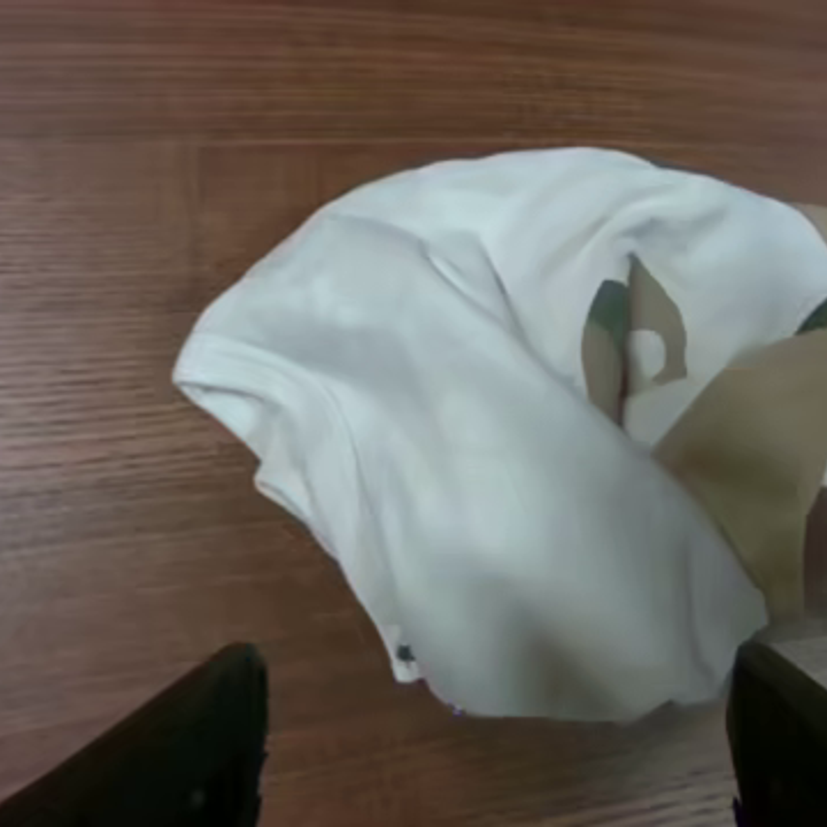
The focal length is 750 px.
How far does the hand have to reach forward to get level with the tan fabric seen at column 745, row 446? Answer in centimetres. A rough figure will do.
15 centimetres
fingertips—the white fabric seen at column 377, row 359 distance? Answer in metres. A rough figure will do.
0.13 metres
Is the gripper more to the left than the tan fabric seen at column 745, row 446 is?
Yep
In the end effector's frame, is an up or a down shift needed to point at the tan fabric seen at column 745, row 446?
Down
